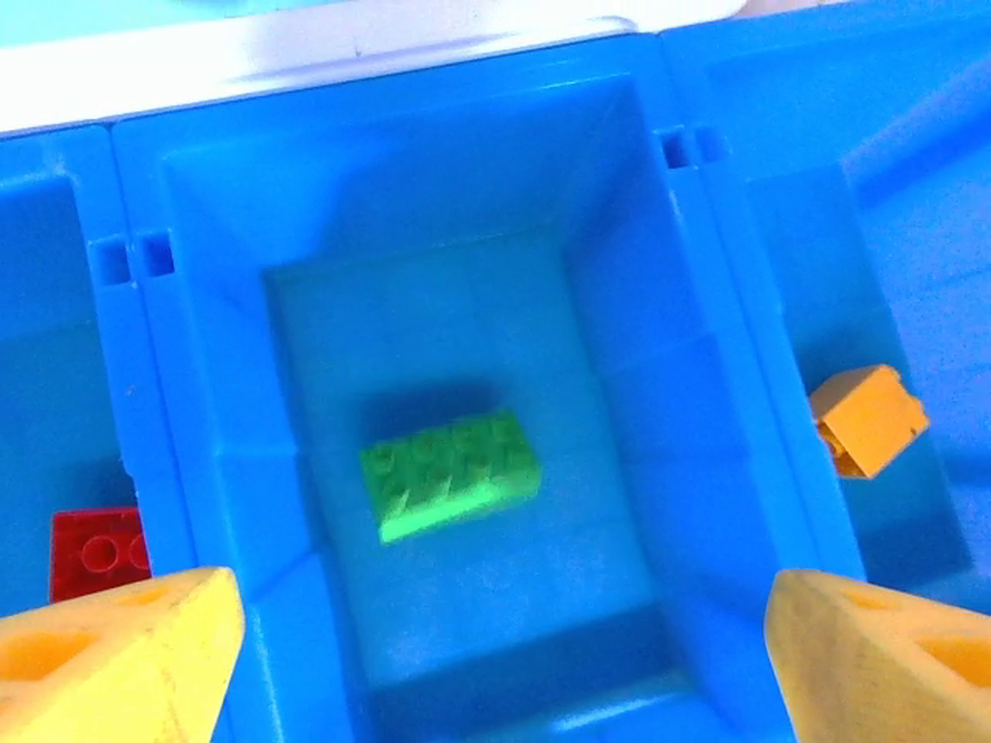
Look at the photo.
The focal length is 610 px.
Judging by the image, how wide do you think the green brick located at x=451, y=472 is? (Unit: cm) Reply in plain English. The green brick located at x=451, y=472 measures 3.7 centimetres across.
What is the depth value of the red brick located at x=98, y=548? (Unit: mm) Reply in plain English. The red brick located at x=98, y=548 is at a depth of 221 millimetres.
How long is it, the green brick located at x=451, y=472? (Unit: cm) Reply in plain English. Taking its longest dimension, the green brick located at x=451, y=472 measures about 6.4 centimetres.
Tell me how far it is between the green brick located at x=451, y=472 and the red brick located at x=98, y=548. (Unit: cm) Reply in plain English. The green brick located at x=451, y=472 and the red brick located at x=98, y=548 are 13.3 centimetres apart.
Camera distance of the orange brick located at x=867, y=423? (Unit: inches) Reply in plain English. The orange brick located at x=867, y=423 appears at a camera distance of 9.9 inches.
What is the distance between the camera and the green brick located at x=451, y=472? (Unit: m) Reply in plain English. Looking through the camera, the green brick located at x=451, y=472 is about 0.225 metres away.
